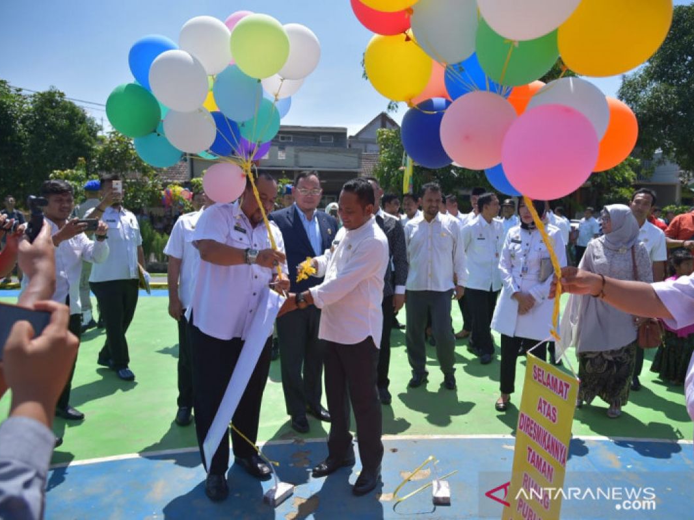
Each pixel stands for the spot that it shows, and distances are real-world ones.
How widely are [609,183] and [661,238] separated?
71.8 feet

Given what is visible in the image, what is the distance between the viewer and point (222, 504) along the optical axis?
3.05 m

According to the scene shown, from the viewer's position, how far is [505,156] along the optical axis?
2156 millimetres

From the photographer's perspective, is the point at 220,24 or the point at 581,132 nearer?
the point at 581,132

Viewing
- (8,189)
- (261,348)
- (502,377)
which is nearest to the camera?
(261,348)

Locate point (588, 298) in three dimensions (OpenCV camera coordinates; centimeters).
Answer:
(223, 35, 435)

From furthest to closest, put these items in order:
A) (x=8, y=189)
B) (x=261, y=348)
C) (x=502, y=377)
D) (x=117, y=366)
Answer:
(x=8, y=189) > (x=117, y=366) > (x=502, y=377) > (x=261, y=348)

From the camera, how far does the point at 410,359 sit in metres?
5.16

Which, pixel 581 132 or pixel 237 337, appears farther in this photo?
pixel 237 337

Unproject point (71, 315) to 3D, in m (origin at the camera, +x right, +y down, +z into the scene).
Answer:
(-2.33, 0.47, 4.10)

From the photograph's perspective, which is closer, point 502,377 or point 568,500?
point 568,500

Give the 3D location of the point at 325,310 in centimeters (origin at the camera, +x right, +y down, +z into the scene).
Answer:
(-15, 35, 330)

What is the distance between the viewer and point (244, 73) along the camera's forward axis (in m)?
3.21

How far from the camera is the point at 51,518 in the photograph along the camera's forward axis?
2.90m

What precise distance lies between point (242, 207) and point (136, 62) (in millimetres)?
1170

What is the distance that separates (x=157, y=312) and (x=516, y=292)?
257 inches

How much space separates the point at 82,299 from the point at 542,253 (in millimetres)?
6582

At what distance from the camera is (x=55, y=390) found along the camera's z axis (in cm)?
112

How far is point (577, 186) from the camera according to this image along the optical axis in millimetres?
2164

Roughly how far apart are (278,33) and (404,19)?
0.84m

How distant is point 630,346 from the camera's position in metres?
4.30

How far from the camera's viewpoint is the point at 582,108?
7.53 feet

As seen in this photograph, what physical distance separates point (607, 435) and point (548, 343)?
1.52 m
